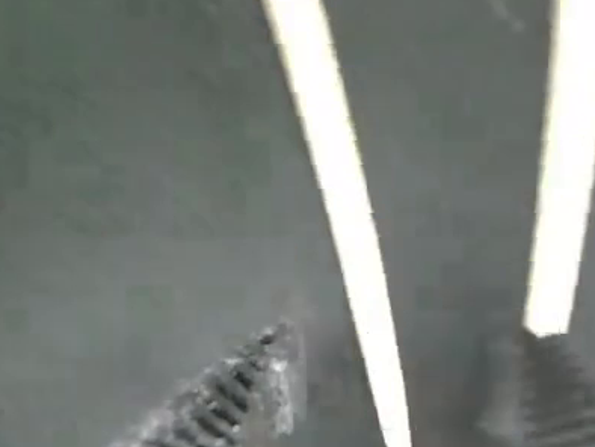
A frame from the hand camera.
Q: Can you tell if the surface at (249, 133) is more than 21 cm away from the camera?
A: no
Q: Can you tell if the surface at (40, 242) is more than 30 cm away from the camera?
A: no
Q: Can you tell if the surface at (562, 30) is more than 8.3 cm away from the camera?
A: yes
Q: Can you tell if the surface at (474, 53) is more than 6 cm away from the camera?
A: yes
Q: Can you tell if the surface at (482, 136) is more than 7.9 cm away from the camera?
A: yes
